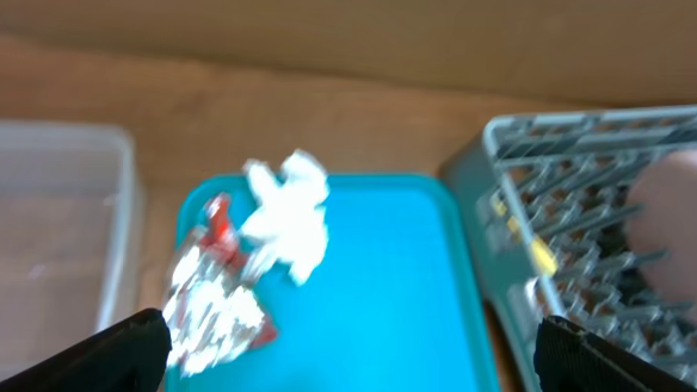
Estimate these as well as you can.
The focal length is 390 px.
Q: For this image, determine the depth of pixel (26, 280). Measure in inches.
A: 13.8
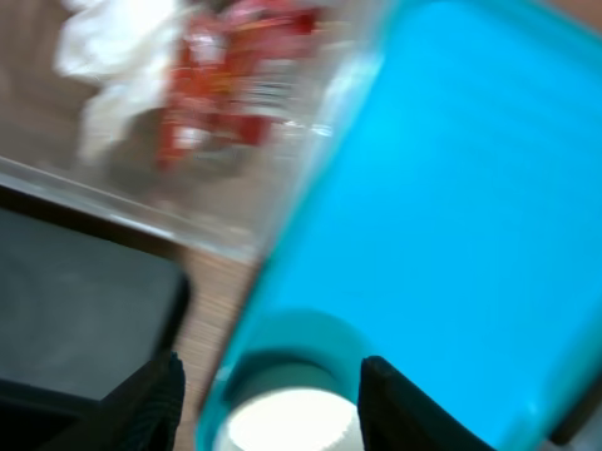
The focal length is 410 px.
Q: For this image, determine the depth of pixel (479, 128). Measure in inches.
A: 11.2
